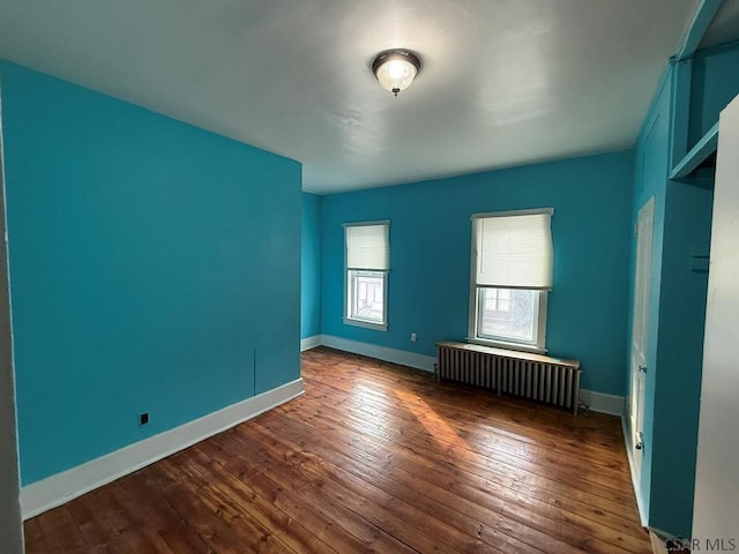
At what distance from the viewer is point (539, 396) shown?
11.4ft

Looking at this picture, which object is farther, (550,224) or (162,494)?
(550,224)

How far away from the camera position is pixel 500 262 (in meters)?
3.91

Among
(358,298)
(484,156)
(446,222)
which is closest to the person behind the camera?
(484,156)

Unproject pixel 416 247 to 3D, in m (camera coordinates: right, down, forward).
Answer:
(0.64, -0.40, 4.55)

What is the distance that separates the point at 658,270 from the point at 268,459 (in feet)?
9.37

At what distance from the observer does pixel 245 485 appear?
2.24 metres

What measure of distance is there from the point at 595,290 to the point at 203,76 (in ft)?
12.5

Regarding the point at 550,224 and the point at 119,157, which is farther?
the point at 550,224

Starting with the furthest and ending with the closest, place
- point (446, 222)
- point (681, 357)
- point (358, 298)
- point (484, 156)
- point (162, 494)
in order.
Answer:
point (358, 298) > point (446, 222) > point (484, 156) > point (162, 494) > point (681, 357)

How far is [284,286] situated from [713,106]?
3334mm

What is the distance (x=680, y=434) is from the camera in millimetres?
1756

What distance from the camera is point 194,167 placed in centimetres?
270

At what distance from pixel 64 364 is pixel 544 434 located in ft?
11.9

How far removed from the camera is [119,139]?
7.47 ft

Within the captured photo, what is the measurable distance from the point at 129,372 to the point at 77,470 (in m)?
0.63

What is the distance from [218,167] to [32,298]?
5.12 feet

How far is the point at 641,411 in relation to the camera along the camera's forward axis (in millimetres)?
2205

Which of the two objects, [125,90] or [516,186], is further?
[516,186]

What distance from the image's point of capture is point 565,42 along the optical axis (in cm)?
166

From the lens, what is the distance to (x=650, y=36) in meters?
1.61

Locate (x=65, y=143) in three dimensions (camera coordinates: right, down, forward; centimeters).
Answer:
(-188, -83, 205)

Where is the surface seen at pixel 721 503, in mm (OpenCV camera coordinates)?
(897, 579, 846)
